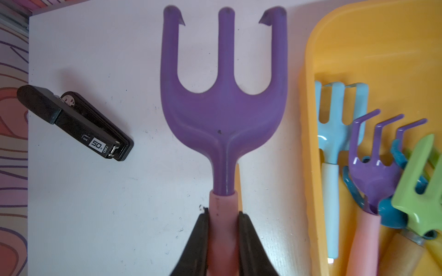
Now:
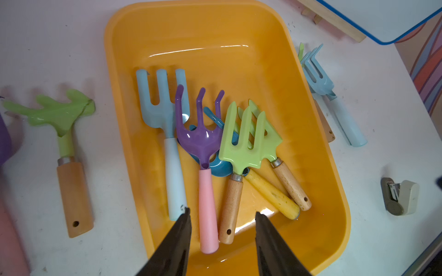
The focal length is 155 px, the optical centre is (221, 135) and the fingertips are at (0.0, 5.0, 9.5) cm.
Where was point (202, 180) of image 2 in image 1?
[364, 225]
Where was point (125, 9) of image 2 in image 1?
[336, 11]
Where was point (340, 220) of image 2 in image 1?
out of view
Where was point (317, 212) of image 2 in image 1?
out of view
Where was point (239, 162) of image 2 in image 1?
[424, 219]
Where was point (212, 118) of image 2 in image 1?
[389, 149]
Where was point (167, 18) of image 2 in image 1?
[374, 18]
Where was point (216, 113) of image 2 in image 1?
[397, 145]
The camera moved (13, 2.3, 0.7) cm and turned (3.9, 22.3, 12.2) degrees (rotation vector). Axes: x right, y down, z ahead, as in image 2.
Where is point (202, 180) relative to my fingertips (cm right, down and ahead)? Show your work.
In image 1: (364, 225)
Lens distortion: small
Corrected for the turn = (364, 225) rotated by (-3.9, -22.3, -12.2) degrees = (294, 196)
Parallax in x = 294 − 202 = 92 px
Pixels from centre = 294 − 221 = 73 px
Depth = (focal length × move right − pixels from centre × move ahead) / parallax = (155 × 13 − 73 × 0.7) / 92 = (2015 − 51.1) / 92 = 1963.9 / 92 = 21.3 cm
Right of the camera ≈ -2.7 cm
Down from the camera ≈ 5.8 cm
From the fingertips = (right, down, depth) − fingertips = (-2.7, 5.8, 21.3) − (0.0, 5.0, 9.5) = (-2.7, 0.8, 11.8) cm
If I closed now, would that point be between the fingertips? no
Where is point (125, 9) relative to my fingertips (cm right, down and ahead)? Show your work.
In image 1: (336, 11)
Lens distortion: small
Corrected for the turn = (336, 11) rotated by (-3.9, -22.3, -12.2) degrees = (237, 32)
Parallax in x = 237 − 125 = 112 px
Pixels from centre = 237 − 221 = 16 px
Depth = (focal length × move right − pixels from centre × move ahead) / parallax = (155 × 13 − 16 × 0.7) / 112 = (2015 − 11.2) / 112 = 2003.8 / 112 = 17.9 cm
Right of the camera ≈ -11.2 cm
Down from the camera ≈ -13.7 cm
From the fingertips = (right, down, depth) − fingertips = (-11.2, -13.7, 17.9) − (0.0, 5.0, 9.5) = (-11.2, -18.7, 8.4) cm
If I closed now, would that point be between the fingertips? no
